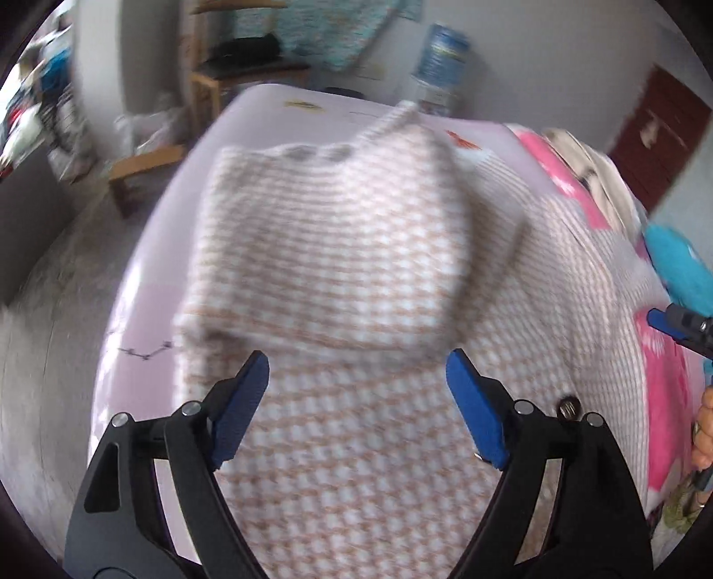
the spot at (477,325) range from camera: 188 millimeters
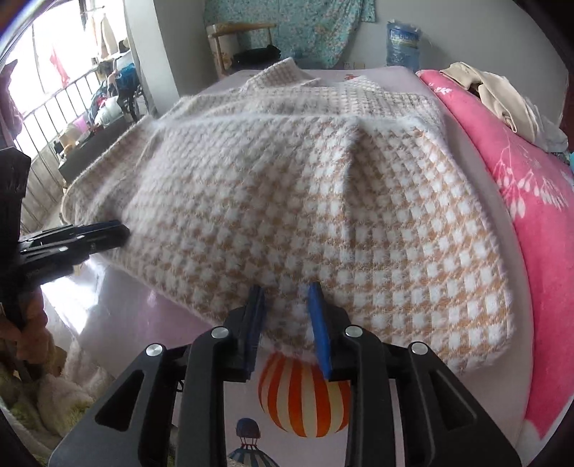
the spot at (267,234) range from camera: 136 millimeters
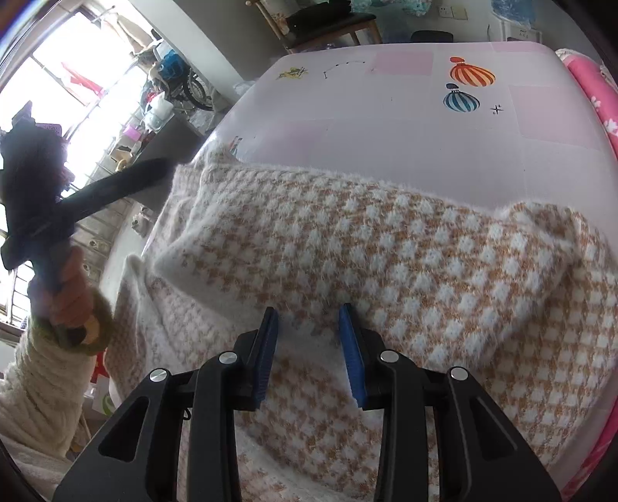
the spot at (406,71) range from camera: 231 millimeters
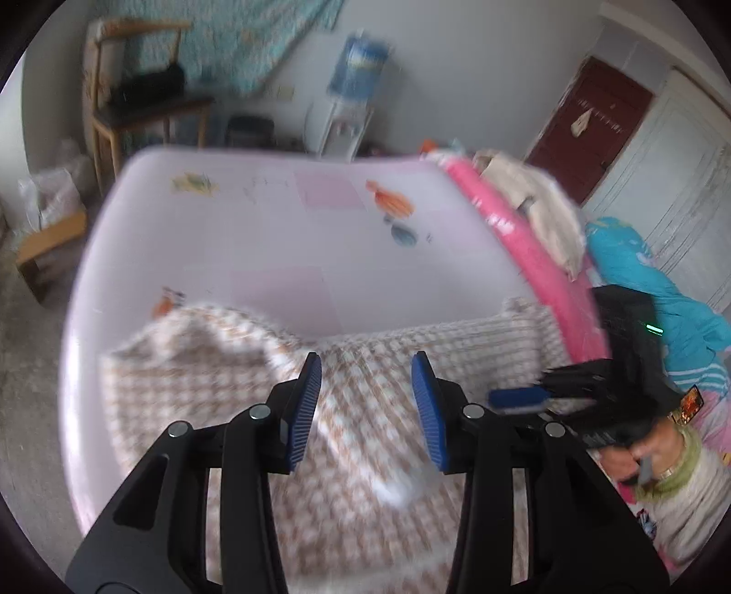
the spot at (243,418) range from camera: 70 millimeters
